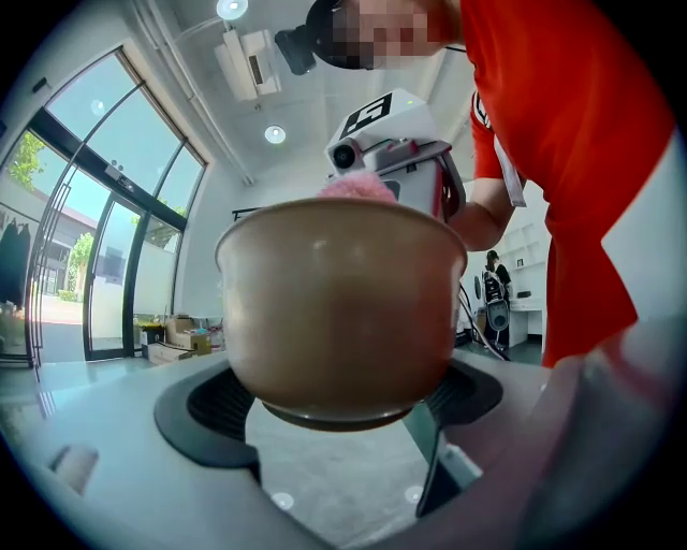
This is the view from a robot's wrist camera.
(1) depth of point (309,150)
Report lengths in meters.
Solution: 4.670 meters
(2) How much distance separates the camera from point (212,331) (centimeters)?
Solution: 248.4 centimeters
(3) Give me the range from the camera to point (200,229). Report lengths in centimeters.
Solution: 297.1 centimeters
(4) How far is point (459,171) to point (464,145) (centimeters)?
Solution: 132.2 centimeters
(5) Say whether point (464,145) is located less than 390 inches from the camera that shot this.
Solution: yes
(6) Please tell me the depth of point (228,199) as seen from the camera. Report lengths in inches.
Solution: 152.8 inches
